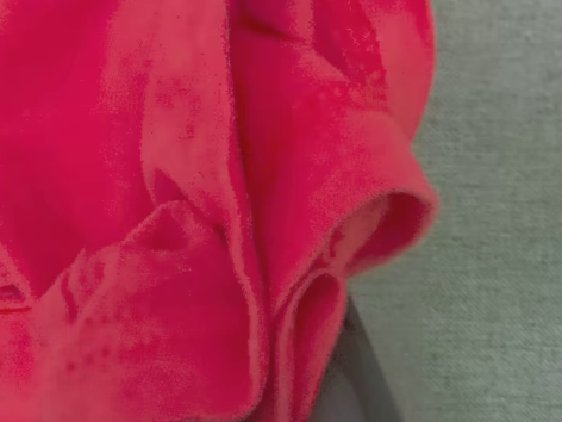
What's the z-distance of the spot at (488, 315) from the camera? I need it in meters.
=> About 0.139 m from the camera.
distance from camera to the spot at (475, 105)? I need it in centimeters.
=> I'd estimate 13.2 cm.
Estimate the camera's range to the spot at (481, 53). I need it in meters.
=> It's 0.130 m away.
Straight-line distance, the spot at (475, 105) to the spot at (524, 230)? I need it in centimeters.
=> It comes to 3.0 cm.
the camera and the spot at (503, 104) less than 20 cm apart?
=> Yep
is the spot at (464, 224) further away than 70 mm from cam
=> Yep
